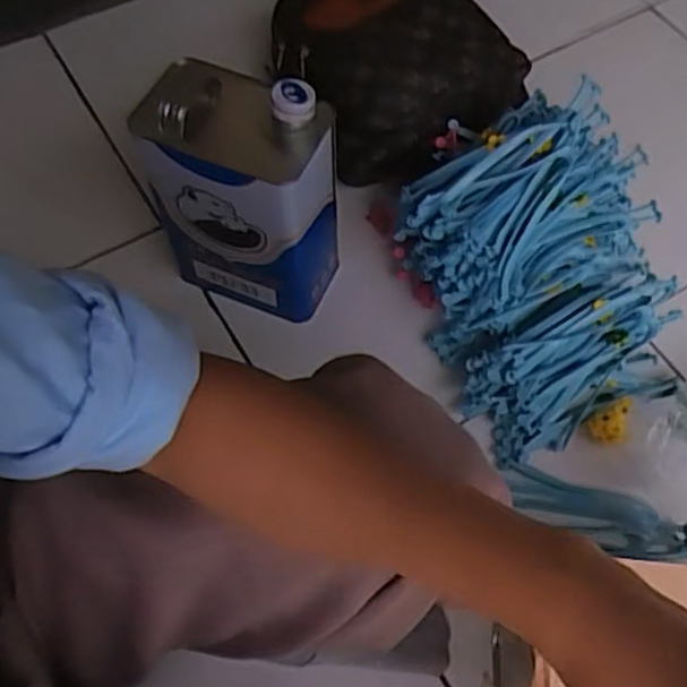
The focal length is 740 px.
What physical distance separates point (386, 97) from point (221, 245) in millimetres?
256

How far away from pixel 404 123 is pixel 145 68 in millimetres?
428

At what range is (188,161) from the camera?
0.651 m

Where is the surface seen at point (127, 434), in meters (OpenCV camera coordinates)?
(-0.087, 0.037, 0.305)

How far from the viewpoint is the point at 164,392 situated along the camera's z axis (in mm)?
311

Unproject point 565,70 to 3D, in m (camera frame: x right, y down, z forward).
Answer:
(0.308, -0.379, 1.015)

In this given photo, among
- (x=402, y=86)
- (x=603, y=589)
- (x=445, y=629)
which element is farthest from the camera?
(x=402, y=86)

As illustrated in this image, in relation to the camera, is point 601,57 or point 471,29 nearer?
point 471,29

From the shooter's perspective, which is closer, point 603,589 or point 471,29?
point 603,589

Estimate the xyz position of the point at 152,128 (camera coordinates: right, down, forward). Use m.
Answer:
(-0.166, -0.187, 0.652)

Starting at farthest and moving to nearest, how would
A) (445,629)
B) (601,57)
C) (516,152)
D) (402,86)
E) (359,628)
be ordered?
1. (601,57)
2. (402,86)
3. (516,152)
4. (445,629)
5. (359,628)

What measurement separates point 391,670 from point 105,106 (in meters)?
0.815

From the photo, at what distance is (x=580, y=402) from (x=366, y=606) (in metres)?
0.475

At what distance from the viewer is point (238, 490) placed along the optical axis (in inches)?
12.81

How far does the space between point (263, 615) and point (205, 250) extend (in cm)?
45.8

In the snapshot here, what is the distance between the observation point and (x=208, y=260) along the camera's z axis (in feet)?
2.566

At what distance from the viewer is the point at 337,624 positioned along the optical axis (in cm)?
37.9

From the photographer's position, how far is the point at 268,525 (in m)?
0.326

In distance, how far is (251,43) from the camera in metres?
1.069

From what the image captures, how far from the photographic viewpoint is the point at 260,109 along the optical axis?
2.173ft

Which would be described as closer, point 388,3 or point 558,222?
point 558,222

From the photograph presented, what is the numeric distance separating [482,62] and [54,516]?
2.179 feet

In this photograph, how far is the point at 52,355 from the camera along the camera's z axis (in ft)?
0.912
